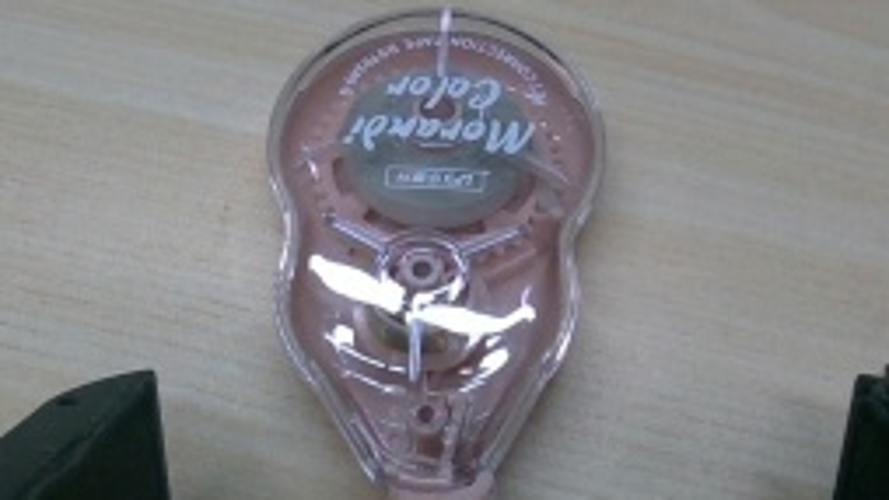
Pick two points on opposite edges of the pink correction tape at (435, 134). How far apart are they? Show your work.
Real size ~ 4.2 cm
Edge pixels: (278, 304), (575, 304)
Size in pixels = 575 - 278 = 297 px
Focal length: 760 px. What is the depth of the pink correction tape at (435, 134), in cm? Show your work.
Distance from the camera = focal length * real size / size in pixels = 760 * 4.2 / 297 = 10.7 cm
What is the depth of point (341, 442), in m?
0.107
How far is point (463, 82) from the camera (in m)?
0.120
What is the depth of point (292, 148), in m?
0.119
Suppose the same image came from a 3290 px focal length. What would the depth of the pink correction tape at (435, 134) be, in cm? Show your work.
Distance from the camera = focal length * real size / size in pixels = 3290 * 4.2 / 297 = 46.5 cm
